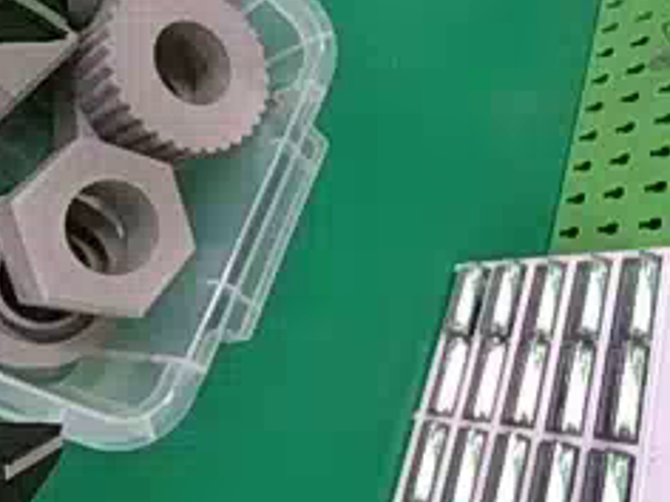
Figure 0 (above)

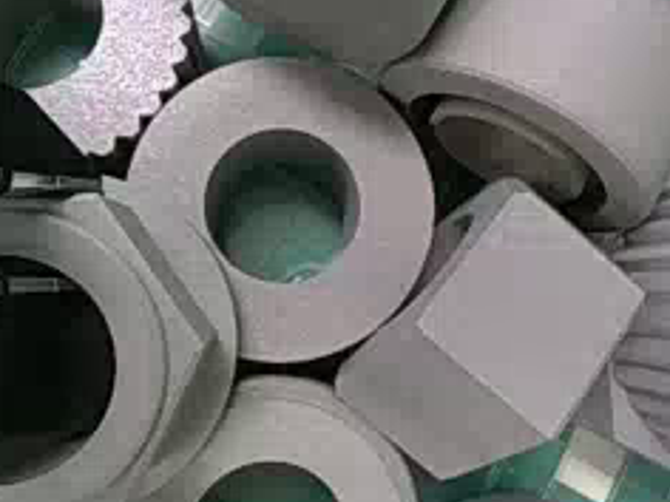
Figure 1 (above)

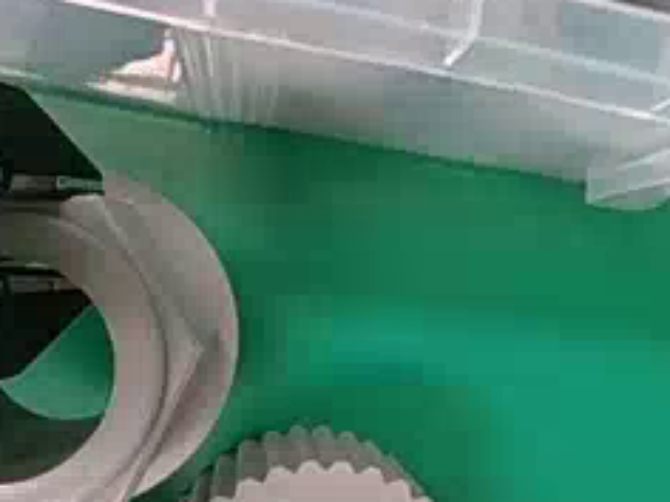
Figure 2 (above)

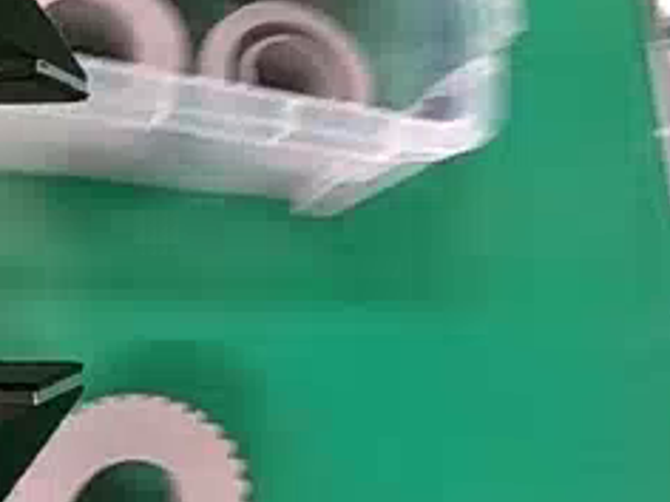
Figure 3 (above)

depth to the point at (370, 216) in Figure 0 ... 0.584 m.
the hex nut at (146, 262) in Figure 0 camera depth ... 0.329 m.
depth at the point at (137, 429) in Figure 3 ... 0.273 m.
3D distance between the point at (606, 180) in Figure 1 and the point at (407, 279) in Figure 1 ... 0.067 m.
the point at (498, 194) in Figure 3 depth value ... 0.451 m.
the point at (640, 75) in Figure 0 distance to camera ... 0.796 m.
